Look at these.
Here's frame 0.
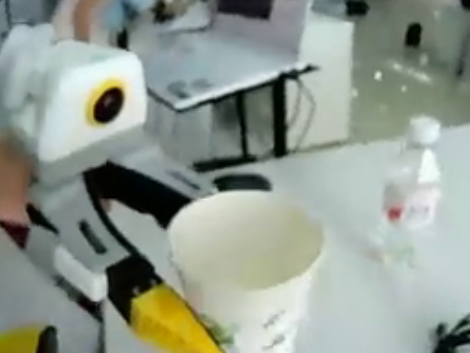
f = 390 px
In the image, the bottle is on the right.
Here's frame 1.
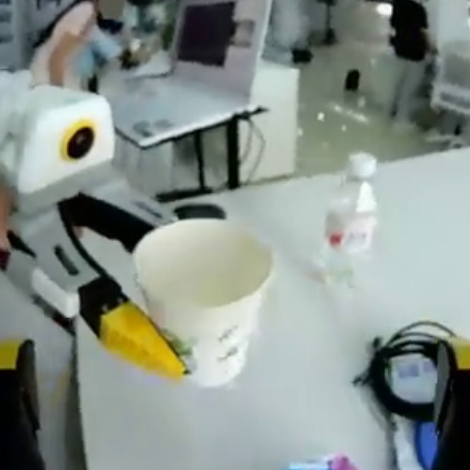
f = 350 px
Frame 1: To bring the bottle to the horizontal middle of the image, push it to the left.
